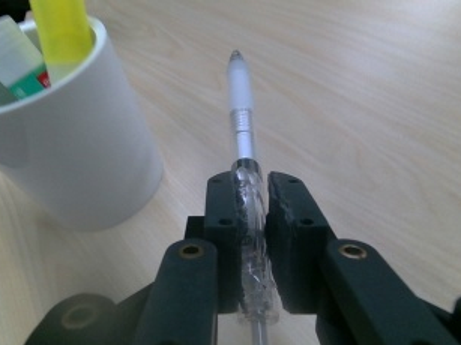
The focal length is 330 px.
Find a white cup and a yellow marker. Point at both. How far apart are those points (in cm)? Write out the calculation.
White cup: at (65, 138), depth ≈ 14.8 cm
Yellow marker: at (65, 36), depth ≈ 15.8 cm
Gap across the image ≈ 5.1 cm
Depth gap = 15.8 − 14.8 = 1.0 cm
Total distance = √(gap across the image² + depth gap²) = √(5.1² + 1.0²) = 5.2 cm
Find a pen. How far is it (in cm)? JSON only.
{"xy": [257, 311], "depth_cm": 8.6}
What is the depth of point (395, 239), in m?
0.17
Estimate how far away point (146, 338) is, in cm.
4.9
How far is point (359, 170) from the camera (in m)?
0.20
